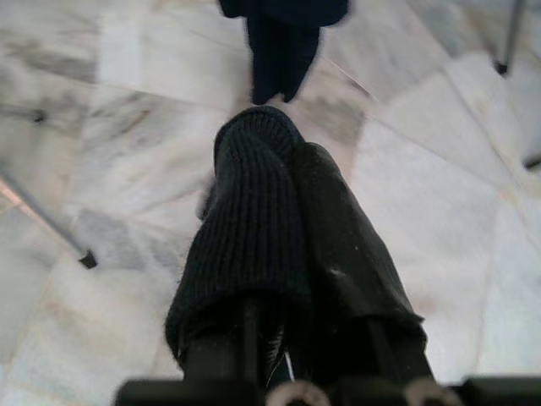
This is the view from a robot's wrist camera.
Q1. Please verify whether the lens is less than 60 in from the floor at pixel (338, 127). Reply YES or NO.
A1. YES

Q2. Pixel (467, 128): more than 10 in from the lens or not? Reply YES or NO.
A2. YES

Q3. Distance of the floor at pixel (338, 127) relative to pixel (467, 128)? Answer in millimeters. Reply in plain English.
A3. The distance of pixel (467, 128) from the floor at pixel (338, 127) is about 304 mm.

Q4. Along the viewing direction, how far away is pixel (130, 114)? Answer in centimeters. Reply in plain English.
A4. The distance from the camera to pixel (130, 114) is 83.6 cm.

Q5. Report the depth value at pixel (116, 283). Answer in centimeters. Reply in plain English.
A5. Along the camera's viewing axis, pixel (116, 283) is 70.4 cm out.

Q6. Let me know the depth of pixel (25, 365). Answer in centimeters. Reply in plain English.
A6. The range from the camera to pixel (25, 365) is 66.0 cm.

